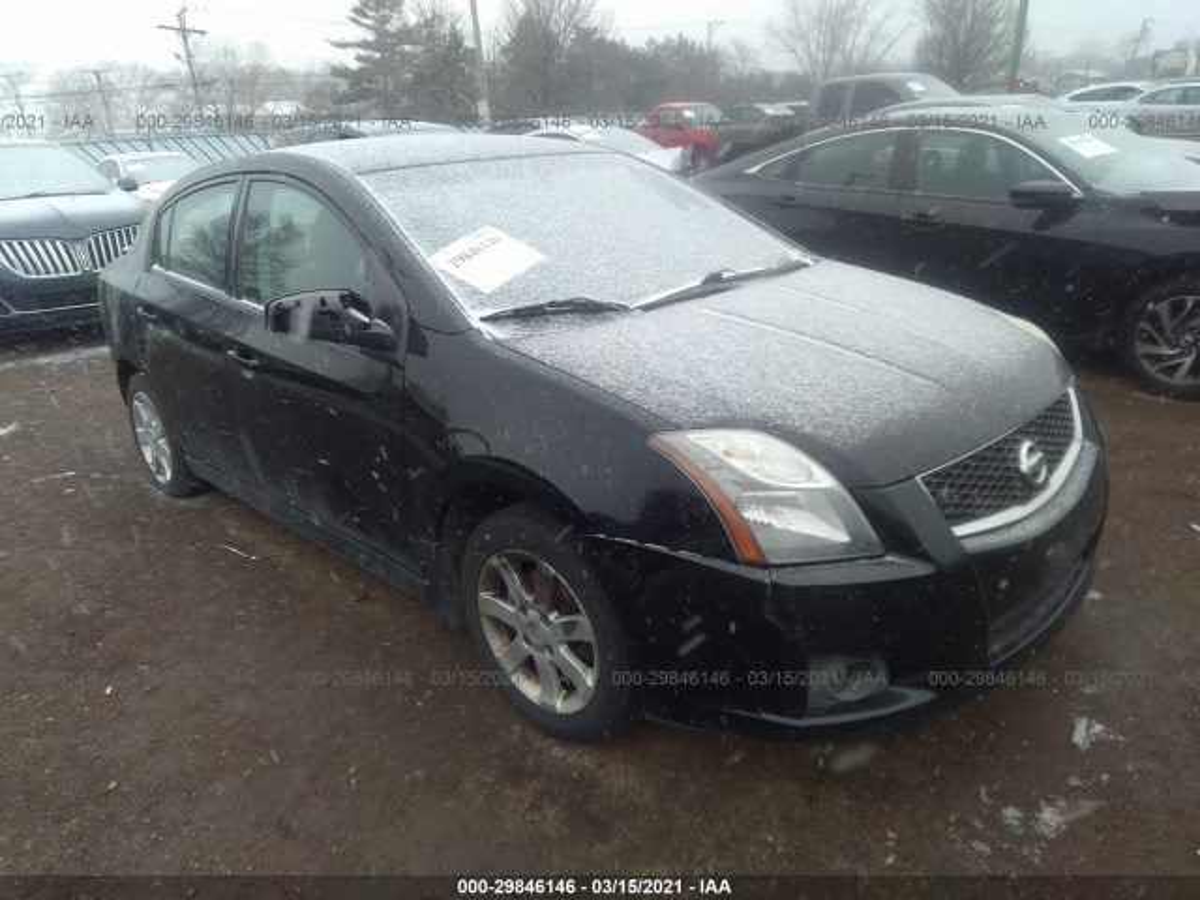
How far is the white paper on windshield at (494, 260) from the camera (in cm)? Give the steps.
Opposite edges: (430, 262), (545, 258)
Actual size ≈ 36.1 cm
Size in pixels = √((545 − 430)² + (262 − 258)²) = 115 px
Focal length ≈ 840 px
Depth = focal length × actual size ÷ size in pixels = 840 × 36.1 ÷ 115 = 263.7 cm
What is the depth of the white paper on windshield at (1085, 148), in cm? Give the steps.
Opposite edges: (1059, 138), (1118, 149)
Actual size ≈ 35.5 cm
Size in pixels = √((1118 − 1059)² + (149 − 138)²) = 60 px
Depth = focal length × actual size ÷ size in pixels = 840 × 35.5 ÷ 60 = 497.0 cm
